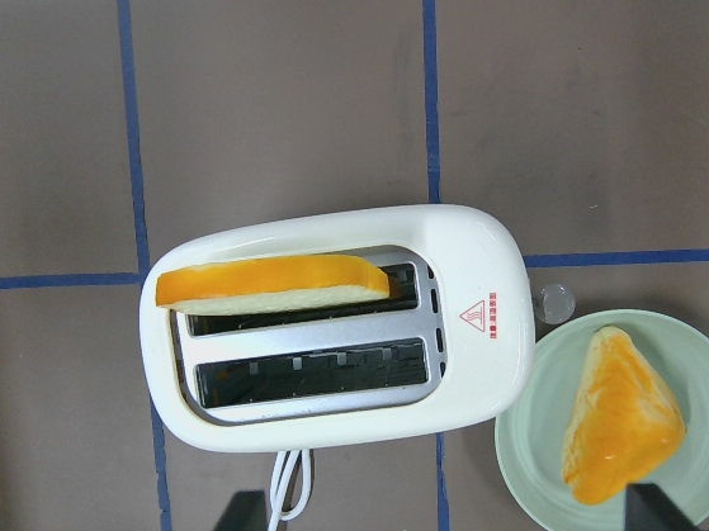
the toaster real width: 13.0 cm
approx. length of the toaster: 22.2 cm
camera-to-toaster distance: 32.6 cm
